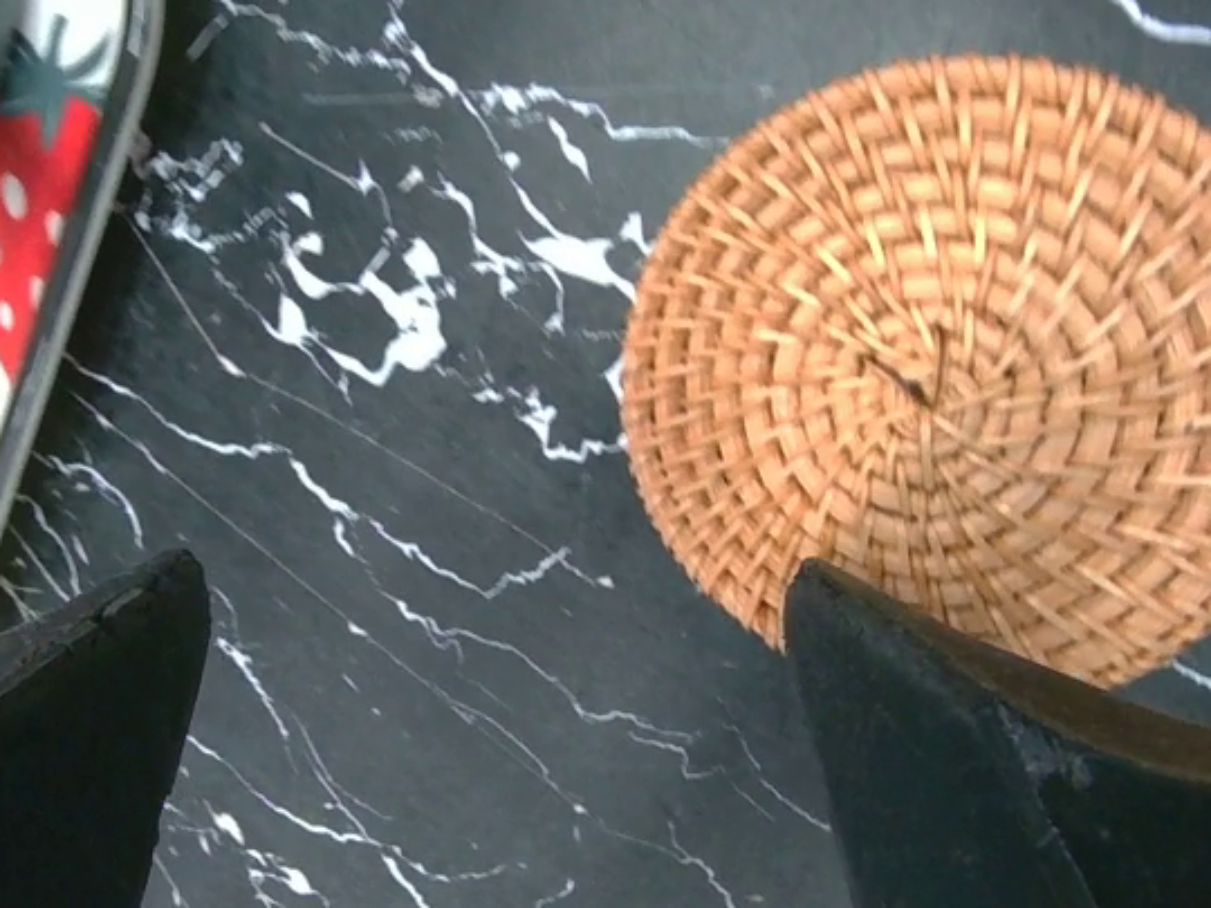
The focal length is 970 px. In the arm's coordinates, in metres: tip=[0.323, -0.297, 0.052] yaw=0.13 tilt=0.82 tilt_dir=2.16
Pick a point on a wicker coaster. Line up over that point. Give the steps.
Wicker coaster: at (985, 388)
Spot straight below the gripper: (578, 527)
Error right in the picture ≈ 0.067 m
Error up in the picture ≈ 0.029 m
Picture right, in the arm's axes = (cos(yaw), sin(yaw)) = (cos(0.13), sin(0.13)) = (0.992, 0.130)
Picture up, in the arm's axes = (-sin(yaw), cos(yaw)) = (-0.130, 0.992)
Move = error right × picture right + error up × picture up = 0.067 × (0.992, 0.130) + 0.029 × (-0.130, 0.992) = (0.063, 0.037) m
New position = tip + move = (0.323, -0.297) + (0.063, 0.037) = (0.386, -0.260) m
Length of the move = √(0.063² + 0.037²) = 0.073 m
Lined up before the move (within 0.02 m)? 0.073 ≥ 0.02, so no
